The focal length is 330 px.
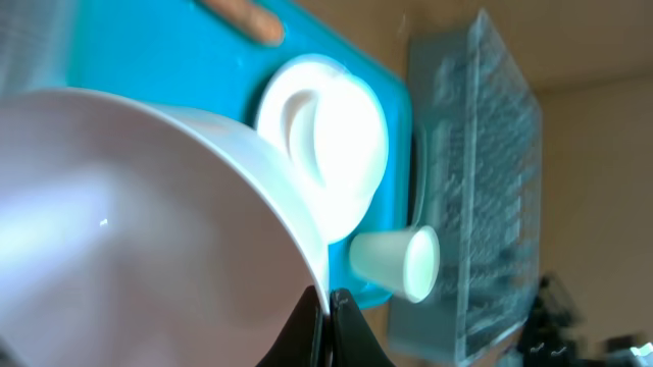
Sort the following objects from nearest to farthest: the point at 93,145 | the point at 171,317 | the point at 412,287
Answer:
1. the point at 93,145
2. the point at 171,317
3. the point at 412,287

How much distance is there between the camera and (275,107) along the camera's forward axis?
0.972ft

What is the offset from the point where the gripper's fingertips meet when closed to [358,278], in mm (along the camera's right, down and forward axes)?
(40, 84, 319)

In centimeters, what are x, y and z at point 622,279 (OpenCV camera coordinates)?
(72.4, 23.3, 80.4)

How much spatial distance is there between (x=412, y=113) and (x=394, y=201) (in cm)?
13.8

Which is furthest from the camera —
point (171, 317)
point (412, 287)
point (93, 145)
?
point (412, 287)

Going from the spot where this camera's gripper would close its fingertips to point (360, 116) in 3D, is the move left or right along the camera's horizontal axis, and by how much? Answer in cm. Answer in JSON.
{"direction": "right", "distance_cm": 3.4}

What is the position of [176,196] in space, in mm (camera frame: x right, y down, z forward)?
(-66, 5, 143)

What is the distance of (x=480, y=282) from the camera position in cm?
65.1

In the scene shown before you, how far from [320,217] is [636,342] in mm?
414

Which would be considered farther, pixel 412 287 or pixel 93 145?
pixel 412 287

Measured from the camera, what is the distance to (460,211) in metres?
0.44

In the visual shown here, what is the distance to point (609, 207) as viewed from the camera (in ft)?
2.76

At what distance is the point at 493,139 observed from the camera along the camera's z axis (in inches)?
25.09

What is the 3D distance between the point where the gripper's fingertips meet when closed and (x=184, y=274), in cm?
8.5

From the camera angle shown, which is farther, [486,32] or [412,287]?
[486,32]

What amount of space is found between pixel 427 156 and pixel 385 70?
0.443 ft

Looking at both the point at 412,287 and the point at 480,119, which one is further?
the point at 480,119

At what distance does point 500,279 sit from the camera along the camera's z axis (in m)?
0.74

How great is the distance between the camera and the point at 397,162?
19.03 inches

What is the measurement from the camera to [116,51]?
213 millimetres

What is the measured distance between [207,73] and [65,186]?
16.2 cm

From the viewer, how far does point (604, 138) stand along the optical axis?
876mm

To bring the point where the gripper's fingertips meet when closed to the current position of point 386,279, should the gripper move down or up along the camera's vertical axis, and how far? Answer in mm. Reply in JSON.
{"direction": "down", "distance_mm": 69}

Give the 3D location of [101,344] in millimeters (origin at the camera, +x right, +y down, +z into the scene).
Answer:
(-90, 64, 131)

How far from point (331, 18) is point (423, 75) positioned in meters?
0.19

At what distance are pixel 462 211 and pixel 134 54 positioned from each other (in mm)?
398
